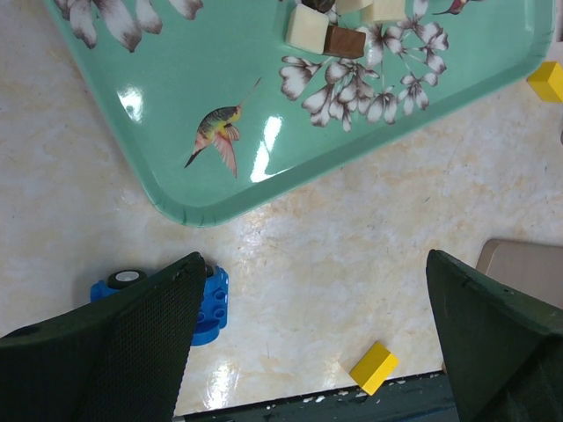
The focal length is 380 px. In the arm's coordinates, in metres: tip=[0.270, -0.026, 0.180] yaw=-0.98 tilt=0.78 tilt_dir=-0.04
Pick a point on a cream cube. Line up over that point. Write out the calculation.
Cream cube: pixel (308, 21)
Spot straight below the gripper: (207, 187)
Offset right in the image ≈ 0.072 m
Offset up in the image ≈ 0.117 m
Image right, in the arm's axes = (cos(yaw), sin(yaw)) = (cos(-0.98), sin(-0.98)) = (0.557, -0.830)
Image up, in the arm's axes = (-sin(yaw), cos(yaw)) = (0.830, 0.557)
Move = offset right × image right + offset up × image up = 0.072 × (0.557, -0.830) + 0.117 × (0.830, 0.557) = (0.137, 0.005) m
Goal = tip + move = (0.270, -0.026) + (0.137, 0.005) = (0.407, -0.021) m
Length of the move = √(0.137² + 0.005²) = 0.137 m
Already lined up (within 0.02 m)? 0.137 ≥ 0.02, so no
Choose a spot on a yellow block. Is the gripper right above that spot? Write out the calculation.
Yellow block: pixel (373, 369)
Spot straight below the gripper: (207, 187)
Offset right in the image ≈ 0.164 m
Offset up in the image ≈ -0.222 m
Image right, in the arm's axes = (cos(yaw), sin(yaw)) = (cos(-0.98), sin(-0.98)) = (0.557, -0.830)
Image up, in the arm's axes = (-sin(yaw), cos(yaw)) = (0.830, 0.557)
Move = offset right × image right + offset up × image up = 0.164 × (0.557, -0.830) + (-0.222) × (0.830, 0.557) = (-0.093, -0.260) m
Goal = tip + move = (0.270, -0.026) + (-0.093, -0.260) = (0.177, -0.286) m
Length of the move = √((-0.093)² + (-0.260)²) = 0.276 m
Lined up (within 0.02 m)? 0.276 ≥ 0.02, so no
